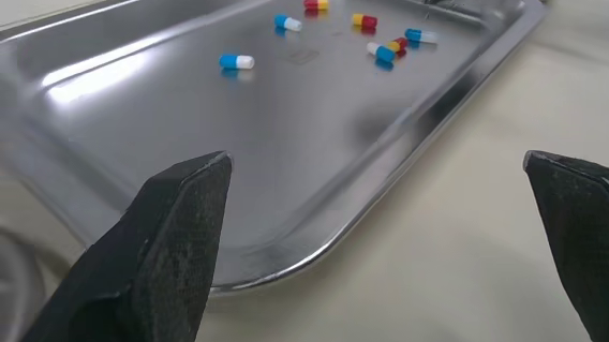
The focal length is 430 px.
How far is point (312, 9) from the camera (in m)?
0.32
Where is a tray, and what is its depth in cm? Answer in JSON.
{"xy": [115, 91], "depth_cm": 21.7}
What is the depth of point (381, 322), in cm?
12.7
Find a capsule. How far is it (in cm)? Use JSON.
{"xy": [382, 54], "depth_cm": 25.8}
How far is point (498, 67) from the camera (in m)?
0.21
